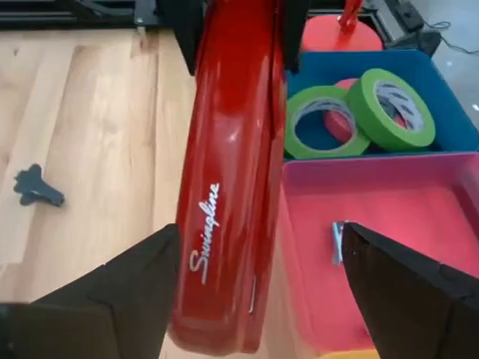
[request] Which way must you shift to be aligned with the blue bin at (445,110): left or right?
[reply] right
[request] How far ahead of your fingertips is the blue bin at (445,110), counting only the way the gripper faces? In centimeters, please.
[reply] 33.5 cm
